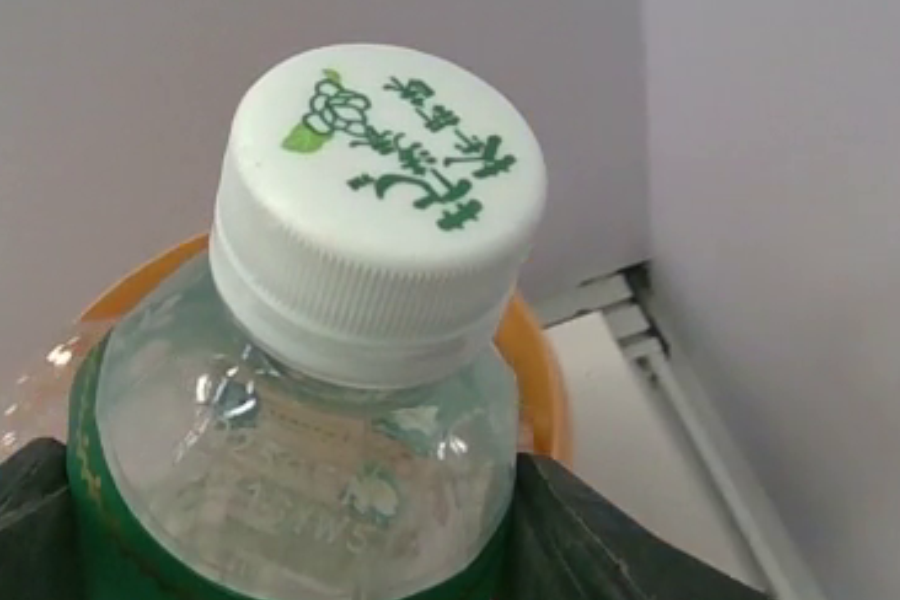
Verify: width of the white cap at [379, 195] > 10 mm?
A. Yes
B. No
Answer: A.
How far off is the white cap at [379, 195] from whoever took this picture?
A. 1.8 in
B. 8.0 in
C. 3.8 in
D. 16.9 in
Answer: C.
